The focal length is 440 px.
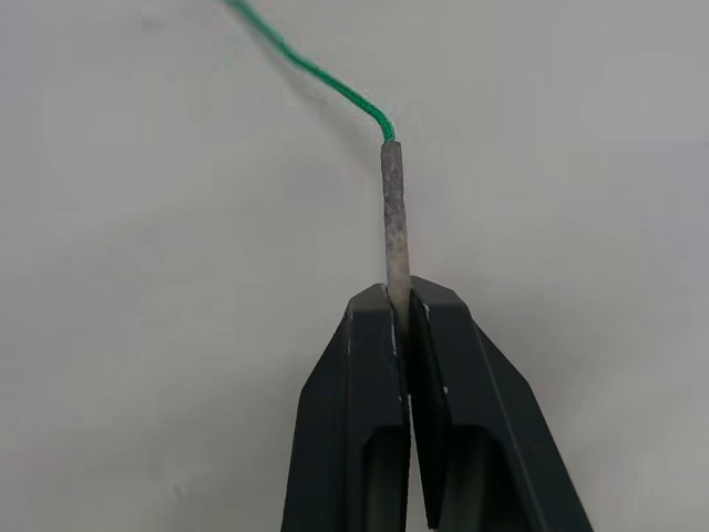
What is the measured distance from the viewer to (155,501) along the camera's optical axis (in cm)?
8.6

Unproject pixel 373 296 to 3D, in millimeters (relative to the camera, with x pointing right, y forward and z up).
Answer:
(4, 83, -6)

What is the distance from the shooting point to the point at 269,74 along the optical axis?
0.373ft

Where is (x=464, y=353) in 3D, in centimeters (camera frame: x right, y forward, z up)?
(1.7, 6.7, -1.4)

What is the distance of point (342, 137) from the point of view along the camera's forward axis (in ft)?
0.355

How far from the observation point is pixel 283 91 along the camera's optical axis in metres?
0.112

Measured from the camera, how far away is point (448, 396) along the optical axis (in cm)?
6.1

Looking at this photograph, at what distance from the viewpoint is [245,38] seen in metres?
0.117

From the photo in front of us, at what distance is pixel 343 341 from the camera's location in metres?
0.073

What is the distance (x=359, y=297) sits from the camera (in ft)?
0.273

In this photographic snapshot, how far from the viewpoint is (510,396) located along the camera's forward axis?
6.4cm

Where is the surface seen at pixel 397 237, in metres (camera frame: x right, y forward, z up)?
(0.009, 0.090, 0.005)
